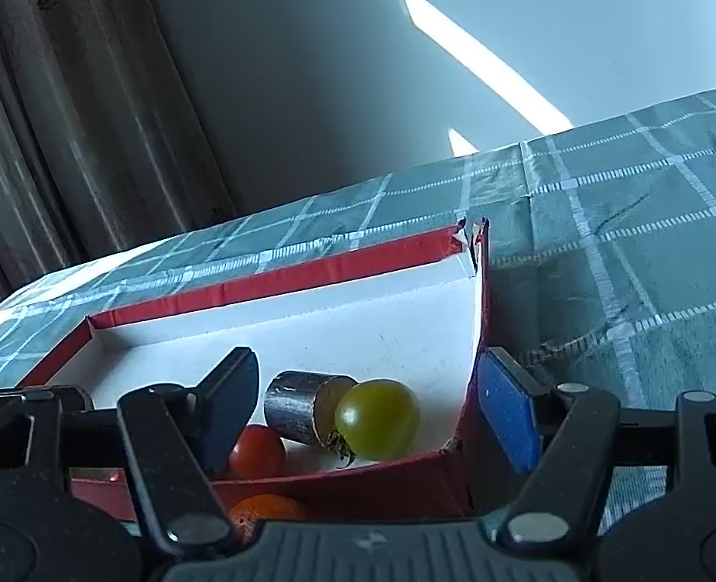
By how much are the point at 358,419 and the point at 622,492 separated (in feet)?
0.351

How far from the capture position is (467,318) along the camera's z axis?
0.318 metres

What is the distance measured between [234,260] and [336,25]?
768mm

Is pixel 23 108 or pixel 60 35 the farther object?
pixel 60 35

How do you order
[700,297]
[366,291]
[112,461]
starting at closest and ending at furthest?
1. [112,461]
2. [700,297]
3. [366,291]

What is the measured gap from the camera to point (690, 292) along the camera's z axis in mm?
258

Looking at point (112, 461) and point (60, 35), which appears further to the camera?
point (60, 35)

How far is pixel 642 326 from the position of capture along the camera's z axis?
252mm

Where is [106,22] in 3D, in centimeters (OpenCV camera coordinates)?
(-59.7, -61.0, 115.8)

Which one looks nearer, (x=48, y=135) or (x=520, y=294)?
(x=520, y=294)

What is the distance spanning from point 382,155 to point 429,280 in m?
0.904

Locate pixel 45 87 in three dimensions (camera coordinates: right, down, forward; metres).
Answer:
(-0.639, -0.394, 0.998)

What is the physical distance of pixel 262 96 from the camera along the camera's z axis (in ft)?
4.153

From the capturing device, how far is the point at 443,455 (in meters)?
0.187

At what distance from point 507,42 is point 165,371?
0.875m

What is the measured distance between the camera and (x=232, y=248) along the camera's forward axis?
0.600m

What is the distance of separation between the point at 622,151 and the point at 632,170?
0.178ft

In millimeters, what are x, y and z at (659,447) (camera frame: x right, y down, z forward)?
(50, 28, 86)

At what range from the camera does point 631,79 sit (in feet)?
2.928

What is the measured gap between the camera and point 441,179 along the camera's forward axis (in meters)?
0.572

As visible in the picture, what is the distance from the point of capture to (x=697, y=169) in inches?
14.77

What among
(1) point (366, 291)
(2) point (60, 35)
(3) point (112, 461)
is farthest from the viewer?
(2) point (60, 35)

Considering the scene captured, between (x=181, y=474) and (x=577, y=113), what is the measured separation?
1.064 m
